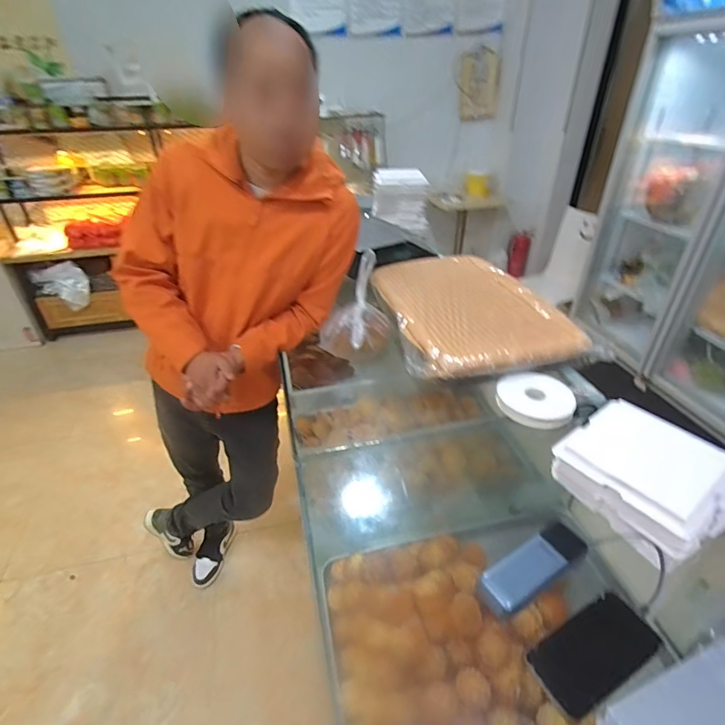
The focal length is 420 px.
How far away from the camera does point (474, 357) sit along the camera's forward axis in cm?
88.6

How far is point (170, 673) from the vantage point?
1377mm

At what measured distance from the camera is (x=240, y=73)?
29.15 inches

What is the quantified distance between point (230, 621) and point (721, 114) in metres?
2.746

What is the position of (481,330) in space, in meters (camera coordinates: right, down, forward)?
(0.276, -0.073, 0.977)

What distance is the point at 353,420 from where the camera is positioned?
120.6cm

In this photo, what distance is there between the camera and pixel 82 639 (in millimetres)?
1456

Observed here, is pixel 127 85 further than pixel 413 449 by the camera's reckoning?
Yes

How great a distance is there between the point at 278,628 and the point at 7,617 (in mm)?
964

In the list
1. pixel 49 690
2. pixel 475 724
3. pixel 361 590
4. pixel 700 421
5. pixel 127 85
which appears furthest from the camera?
pixel 127 85

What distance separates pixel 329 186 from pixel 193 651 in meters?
1.531

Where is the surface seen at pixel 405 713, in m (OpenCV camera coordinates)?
(0.067, 0.539, 0.648)

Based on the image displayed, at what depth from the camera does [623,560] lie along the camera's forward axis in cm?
82.3

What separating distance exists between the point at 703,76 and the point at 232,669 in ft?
9.193

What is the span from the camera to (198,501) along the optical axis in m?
1.531

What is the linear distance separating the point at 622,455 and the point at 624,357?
1.586m

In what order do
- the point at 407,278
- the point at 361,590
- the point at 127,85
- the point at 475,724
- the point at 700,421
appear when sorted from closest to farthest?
the point at 475,724, the point at 361,590, the point at 407,278, the point at 700,421, the point at 127,85

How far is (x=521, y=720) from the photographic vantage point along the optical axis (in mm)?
659

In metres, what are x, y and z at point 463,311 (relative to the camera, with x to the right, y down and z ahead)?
(0.252, -0.127, 1.057)

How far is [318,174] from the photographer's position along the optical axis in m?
0.893

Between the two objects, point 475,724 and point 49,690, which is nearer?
point 475,724

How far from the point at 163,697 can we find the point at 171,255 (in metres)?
1.323

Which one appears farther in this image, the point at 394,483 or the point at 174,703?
the point at 174,703
